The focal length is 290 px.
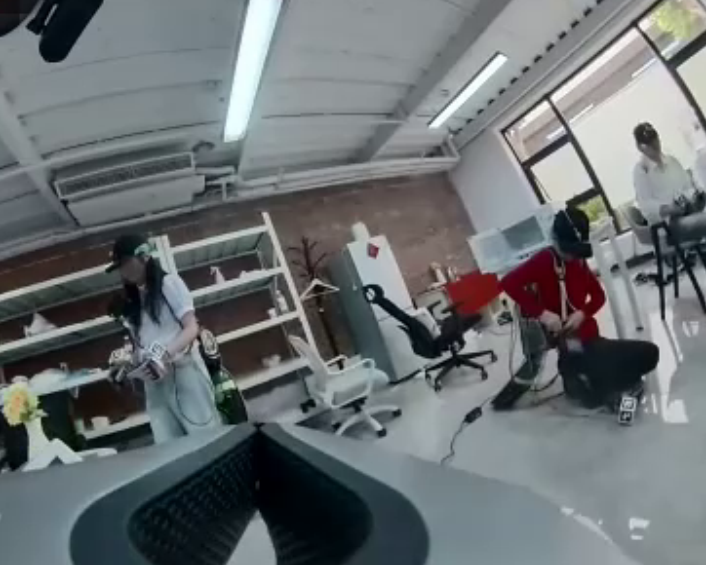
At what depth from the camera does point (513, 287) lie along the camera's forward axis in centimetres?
134.8

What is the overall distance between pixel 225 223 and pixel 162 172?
39.80 inches

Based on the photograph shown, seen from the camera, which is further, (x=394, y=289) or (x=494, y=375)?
(x=394, y=289)

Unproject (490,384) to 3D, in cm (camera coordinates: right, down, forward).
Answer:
(103.3, 73.4, 215.1)

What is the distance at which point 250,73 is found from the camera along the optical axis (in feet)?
5.186

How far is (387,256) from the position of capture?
10.556 feet

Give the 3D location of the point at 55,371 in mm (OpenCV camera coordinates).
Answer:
(-2295, 748, 1529)

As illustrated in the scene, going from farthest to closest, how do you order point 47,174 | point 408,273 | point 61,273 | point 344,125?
point 408,273 > point 344,125 > point 61,273 > point 47,174

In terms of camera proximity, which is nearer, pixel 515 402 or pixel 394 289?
pixel 515 402

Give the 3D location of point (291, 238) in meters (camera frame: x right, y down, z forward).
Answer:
(-0.713, -0.526, 3.443)

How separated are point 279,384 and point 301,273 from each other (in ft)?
4.080

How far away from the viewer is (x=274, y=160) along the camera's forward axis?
3392mm

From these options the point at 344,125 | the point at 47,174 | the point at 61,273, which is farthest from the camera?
the point at 344,125

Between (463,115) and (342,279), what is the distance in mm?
3222

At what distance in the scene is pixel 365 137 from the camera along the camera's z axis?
12.502ft

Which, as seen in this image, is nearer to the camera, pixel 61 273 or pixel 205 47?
pixel 205 47

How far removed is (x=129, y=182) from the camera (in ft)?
6.585

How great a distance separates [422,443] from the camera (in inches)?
65.81

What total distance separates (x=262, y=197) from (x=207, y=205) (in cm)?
71.8

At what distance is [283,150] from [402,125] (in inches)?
58.29

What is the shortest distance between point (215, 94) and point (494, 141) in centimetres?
421.0

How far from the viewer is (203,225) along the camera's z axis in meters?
2.959

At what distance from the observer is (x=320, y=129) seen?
10.506ft
